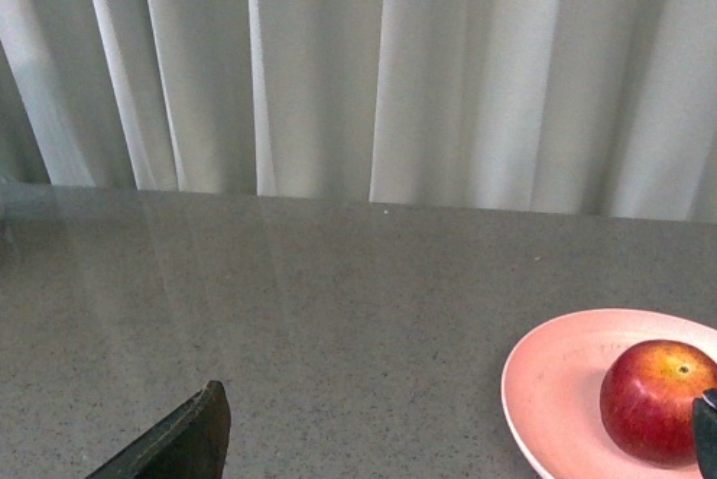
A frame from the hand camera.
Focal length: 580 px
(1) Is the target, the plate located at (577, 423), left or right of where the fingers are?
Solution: right
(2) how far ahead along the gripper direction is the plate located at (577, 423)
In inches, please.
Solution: 9.1 inches
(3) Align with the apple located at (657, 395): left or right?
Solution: right
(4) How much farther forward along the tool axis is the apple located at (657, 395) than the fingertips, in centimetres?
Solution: 19.3 centimetres
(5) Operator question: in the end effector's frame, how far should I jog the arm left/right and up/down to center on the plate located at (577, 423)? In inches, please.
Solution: right by 4.6 inches, then down by 8.8 inches
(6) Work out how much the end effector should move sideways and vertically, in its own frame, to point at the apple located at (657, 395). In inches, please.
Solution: right by 5.8 inches, then down by 6.5 inches
